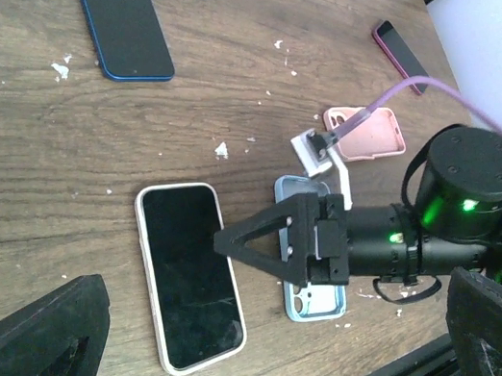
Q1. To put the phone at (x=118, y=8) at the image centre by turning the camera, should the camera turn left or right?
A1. Left.

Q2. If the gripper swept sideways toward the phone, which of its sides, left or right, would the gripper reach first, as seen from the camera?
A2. Right.

